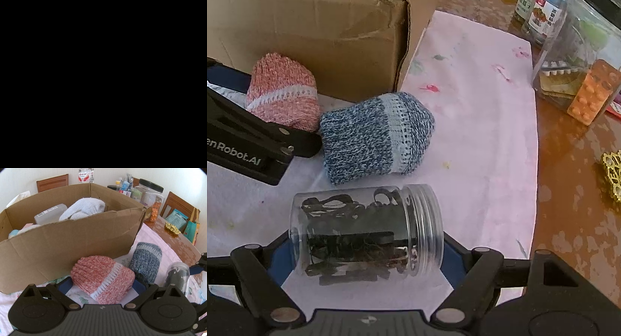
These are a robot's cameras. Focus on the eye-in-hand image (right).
The range from the camera to the pink roll at (282, 96) is 17.8 cm.
The large black-lidded jar at (592, 44) appears at a camera distance of 21.8 cm.
The distance separating the pink roll at (282, 96) and the box at (302, 24) is roughly 5.5 cm.
The camera is separated from the box at (302, 24) by 16.8 cm.
